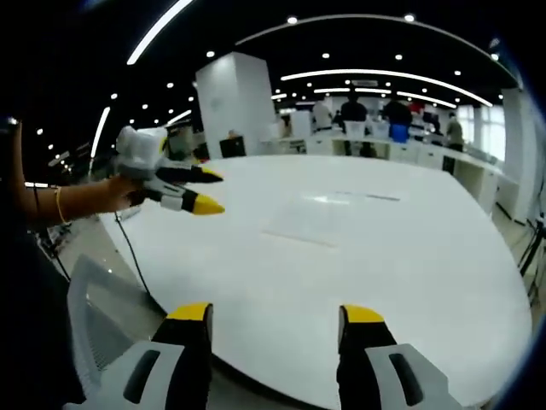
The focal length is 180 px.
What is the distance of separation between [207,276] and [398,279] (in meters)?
0.359

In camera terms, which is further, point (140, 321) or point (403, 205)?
point (403, 205)

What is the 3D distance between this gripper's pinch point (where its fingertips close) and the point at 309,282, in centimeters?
17.8

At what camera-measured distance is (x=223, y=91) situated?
2.161m

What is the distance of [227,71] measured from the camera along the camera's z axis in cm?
194.1

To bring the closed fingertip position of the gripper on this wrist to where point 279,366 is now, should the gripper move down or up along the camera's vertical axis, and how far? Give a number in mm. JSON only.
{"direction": "down", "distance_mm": 132}

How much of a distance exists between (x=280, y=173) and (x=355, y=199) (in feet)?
1.432

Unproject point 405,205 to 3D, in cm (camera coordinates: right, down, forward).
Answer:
(41.5, -3.5, 46.0)

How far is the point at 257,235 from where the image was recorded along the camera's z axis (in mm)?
432

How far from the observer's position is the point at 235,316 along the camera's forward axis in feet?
0.797

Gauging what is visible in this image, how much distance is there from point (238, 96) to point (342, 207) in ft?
8.003

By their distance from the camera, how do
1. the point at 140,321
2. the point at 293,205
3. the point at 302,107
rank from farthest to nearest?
the point at 302,107
the point at 293,205
the point at 140,321

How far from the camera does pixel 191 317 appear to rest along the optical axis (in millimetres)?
80

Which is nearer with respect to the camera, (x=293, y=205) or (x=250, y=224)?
(x=250, y=224)

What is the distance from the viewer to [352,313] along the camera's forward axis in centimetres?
8.5

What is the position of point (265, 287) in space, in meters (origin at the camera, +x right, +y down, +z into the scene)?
(-0.014, 0.120, 0.291)

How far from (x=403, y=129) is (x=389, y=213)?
7.128 feet

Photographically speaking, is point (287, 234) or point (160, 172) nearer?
point (160, 172)

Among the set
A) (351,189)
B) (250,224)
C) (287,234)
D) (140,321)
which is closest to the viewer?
(140,321)

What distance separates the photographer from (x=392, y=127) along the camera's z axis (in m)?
1.830

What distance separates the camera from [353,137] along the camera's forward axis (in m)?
2.102

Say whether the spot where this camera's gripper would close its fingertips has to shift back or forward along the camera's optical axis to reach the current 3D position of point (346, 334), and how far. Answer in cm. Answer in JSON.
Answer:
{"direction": "back", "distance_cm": 5.8}

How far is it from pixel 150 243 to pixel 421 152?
2.767 m

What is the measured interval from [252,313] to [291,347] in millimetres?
82

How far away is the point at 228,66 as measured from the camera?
6.207ft

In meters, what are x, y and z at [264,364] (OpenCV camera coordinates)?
(-0.012, 0.187, 0.172)

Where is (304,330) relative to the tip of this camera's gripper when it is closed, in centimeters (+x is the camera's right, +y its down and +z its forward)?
(3.1, 10.2, 8.5)
